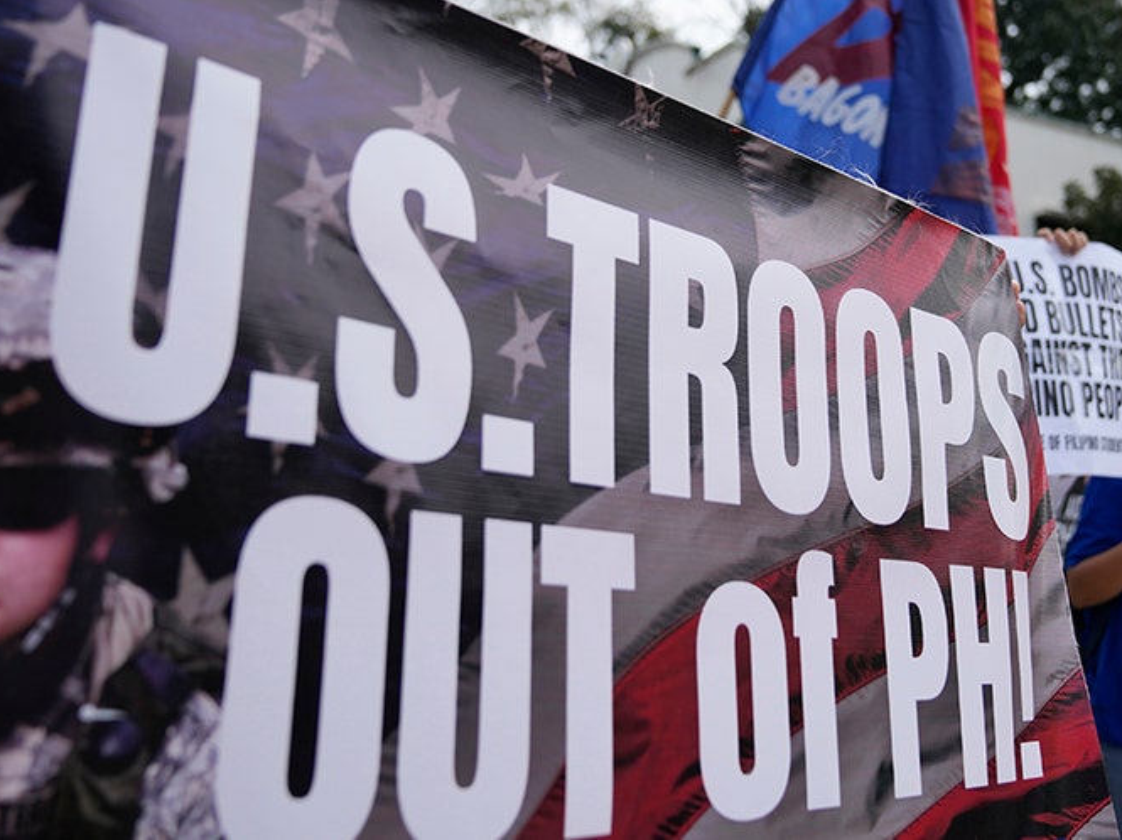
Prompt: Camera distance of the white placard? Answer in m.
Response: 3.42

